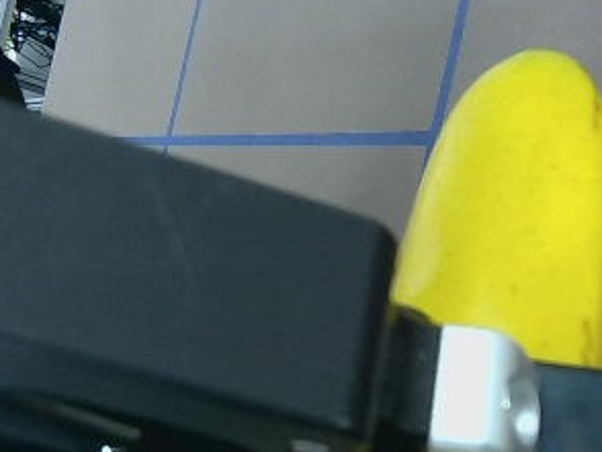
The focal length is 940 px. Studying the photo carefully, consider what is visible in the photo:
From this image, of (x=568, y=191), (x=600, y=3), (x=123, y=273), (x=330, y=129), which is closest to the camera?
(x=123, y=273)

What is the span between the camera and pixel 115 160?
112 millimetres

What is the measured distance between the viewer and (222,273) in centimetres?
11.0

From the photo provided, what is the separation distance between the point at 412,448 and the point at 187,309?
0.130 feet

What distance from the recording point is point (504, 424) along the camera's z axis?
12.0 cm

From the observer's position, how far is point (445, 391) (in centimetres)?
12.7

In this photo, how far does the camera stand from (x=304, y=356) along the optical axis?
111 millimetres

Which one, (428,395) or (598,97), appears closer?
(428,395)

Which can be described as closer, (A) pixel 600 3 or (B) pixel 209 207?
(B) pixel 209 207

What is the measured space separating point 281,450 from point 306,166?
2.139 ft

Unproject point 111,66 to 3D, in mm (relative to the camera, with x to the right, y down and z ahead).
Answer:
(-222, -186, 1143)

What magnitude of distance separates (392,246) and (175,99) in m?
0.89

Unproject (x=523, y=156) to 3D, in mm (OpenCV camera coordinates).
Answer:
(37, -12, 159)

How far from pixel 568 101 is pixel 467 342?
0.06m

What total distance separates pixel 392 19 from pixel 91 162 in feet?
2.06

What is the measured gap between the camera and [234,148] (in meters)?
0.86

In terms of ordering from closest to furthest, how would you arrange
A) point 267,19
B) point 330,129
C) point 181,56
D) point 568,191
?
point 568,191
point 330,129
point 267,19
point 181,56

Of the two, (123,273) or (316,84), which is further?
(316,84)

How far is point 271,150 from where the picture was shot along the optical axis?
0.81 metres

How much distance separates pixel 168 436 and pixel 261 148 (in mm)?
700

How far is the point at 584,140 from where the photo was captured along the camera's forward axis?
0.16 metres

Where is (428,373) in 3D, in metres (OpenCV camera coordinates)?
(0.019, 0.021, 0.135)

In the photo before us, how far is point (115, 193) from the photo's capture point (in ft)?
0.36
